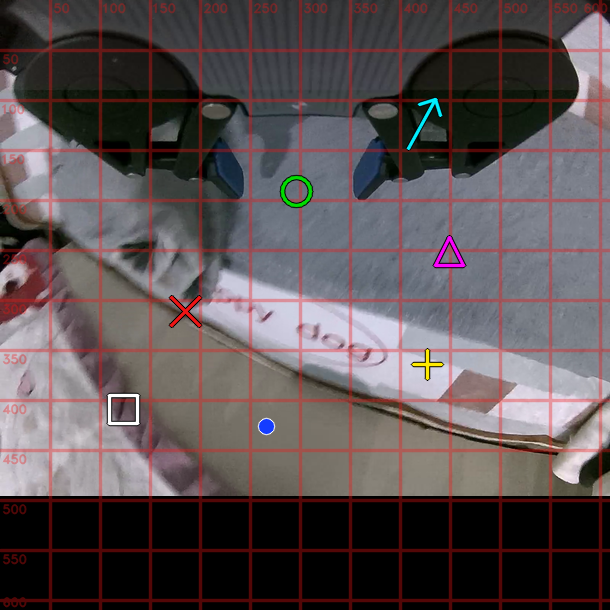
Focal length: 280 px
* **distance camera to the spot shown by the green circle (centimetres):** 21
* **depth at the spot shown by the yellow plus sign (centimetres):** 26
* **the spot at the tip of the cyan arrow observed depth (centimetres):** 5
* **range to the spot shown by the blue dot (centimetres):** 29
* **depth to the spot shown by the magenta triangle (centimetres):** 18
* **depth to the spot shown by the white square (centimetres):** 27
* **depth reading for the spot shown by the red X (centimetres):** 42
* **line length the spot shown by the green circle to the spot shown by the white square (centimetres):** 33
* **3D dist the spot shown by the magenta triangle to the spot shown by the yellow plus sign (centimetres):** 15
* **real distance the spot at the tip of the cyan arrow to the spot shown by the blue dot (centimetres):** 35
